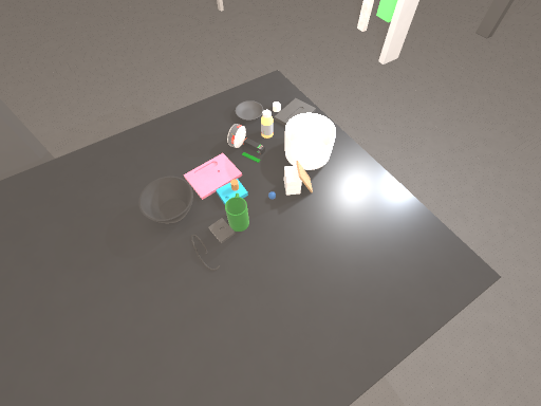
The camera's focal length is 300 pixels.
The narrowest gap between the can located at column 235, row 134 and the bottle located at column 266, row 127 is 60 mm.
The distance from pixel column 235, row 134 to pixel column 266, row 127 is 128 mm.
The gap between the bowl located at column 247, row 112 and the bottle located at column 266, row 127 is 52 mm.
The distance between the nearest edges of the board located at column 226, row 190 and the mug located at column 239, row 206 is 25 mm.
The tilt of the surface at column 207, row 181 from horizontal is 0°.
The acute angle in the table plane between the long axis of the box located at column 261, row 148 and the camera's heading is 55°.
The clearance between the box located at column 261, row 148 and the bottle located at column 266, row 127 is 55 mm.
